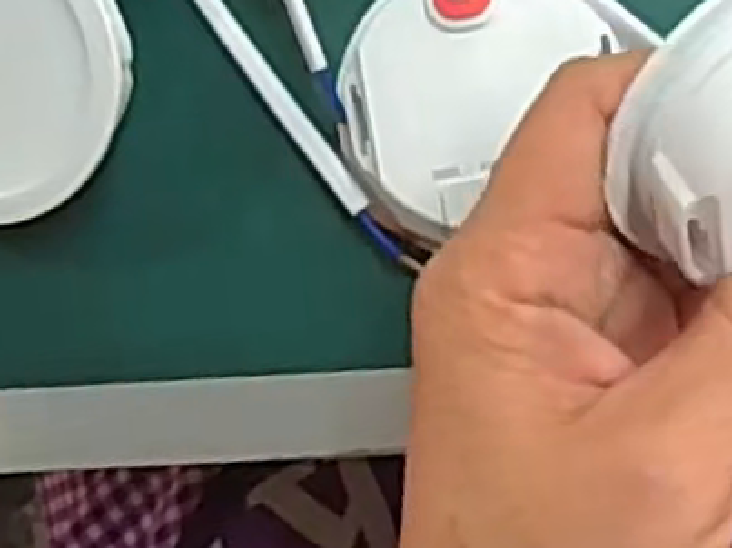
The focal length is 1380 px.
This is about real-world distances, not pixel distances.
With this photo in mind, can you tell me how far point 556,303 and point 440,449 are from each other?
3.1cm

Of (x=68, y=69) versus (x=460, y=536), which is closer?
(x=460, y=536)

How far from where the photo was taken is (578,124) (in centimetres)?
22.5

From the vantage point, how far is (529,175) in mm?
228

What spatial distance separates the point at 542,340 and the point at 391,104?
0.098m

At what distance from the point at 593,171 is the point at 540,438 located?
45 millimetres

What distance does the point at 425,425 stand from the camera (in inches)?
9.23

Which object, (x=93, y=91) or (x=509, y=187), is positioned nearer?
(x=509, y=187)

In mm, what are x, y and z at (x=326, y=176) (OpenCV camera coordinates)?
(-9, -23, 325)

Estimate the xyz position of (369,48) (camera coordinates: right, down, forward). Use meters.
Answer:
(0.001, -0.051, 0.309)

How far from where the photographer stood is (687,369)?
0.716ft

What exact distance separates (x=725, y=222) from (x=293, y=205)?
0.447 feet

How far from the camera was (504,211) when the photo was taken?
22.9cm

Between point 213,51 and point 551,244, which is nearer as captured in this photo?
point 551,244

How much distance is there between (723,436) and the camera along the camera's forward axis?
0.213 metres

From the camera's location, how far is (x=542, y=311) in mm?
226

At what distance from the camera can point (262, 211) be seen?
0.332 meters

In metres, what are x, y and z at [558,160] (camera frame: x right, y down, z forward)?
(0.032, -0.019, 0.227)

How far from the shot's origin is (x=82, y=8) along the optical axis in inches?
11.96

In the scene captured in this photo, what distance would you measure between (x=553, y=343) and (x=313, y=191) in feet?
0.380
